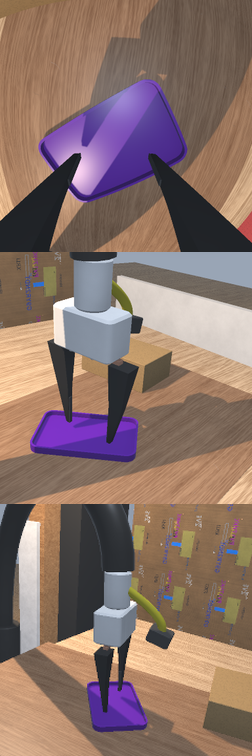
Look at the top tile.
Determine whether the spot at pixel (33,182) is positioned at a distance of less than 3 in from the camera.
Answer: No
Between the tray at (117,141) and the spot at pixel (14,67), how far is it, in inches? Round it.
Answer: About 6 in
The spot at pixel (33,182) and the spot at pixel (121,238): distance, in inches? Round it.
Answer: About 7 in
